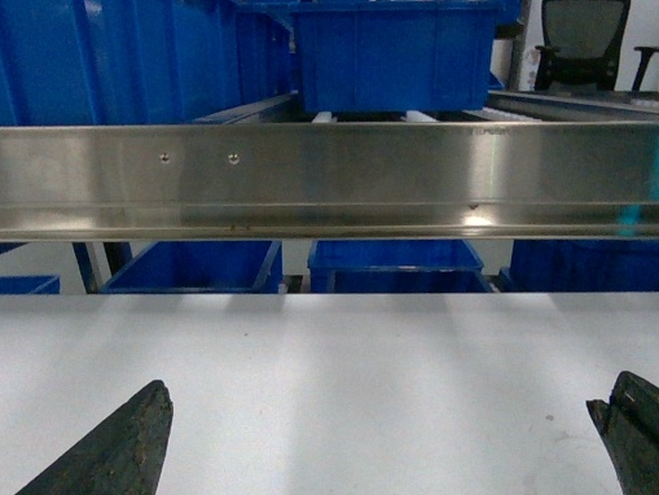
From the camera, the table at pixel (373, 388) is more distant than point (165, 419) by 318 mm.
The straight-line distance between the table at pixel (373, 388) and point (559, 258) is 572 mm.
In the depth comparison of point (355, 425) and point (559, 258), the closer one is point (355, 425).
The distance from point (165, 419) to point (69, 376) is 395 mm.
